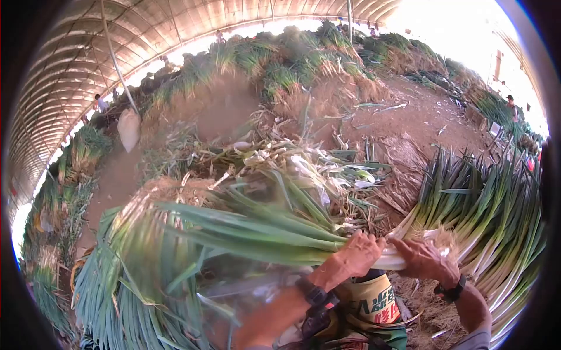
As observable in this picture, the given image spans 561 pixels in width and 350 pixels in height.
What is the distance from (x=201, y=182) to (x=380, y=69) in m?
2.900

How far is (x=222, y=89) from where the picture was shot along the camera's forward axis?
1.894 meters

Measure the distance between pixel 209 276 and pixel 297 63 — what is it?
205.7cm

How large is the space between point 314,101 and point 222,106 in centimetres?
108.4

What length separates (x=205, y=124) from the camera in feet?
5.558

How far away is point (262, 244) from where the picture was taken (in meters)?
0.407

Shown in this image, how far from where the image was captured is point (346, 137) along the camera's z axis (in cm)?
133.3

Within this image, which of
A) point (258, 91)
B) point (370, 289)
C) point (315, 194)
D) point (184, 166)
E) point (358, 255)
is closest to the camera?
point (358, 255)

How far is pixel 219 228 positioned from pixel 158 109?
232.5 centimetres

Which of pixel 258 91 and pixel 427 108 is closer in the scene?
pixel 427 108

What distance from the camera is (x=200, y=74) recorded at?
1.872m

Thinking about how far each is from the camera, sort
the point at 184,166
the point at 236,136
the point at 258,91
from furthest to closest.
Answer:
the point at 258,91 > the point at 236,136 > the point at 184,166

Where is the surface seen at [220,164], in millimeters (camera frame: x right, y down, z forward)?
(-450, -130, 1301)

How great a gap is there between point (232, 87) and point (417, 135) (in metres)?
2.060

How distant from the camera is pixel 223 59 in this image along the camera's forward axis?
6.015 feet

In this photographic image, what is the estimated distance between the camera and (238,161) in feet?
4.010

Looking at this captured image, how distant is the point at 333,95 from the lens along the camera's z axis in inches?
61.48

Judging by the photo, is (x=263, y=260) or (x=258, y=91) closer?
(x=263, y=260)

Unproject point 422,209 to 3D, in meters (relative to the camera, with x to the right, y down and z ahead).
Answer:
(0.744, 0.142, 0.722)

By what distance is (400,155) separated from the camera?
1103 millimetres

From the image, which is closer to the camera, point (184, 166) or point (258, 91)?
point (184, 166)

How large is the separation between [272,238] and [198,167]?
3.648ft

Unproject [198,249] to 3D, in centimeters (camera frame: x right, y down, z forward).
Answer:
(-24.3, 19.8, 46.8)
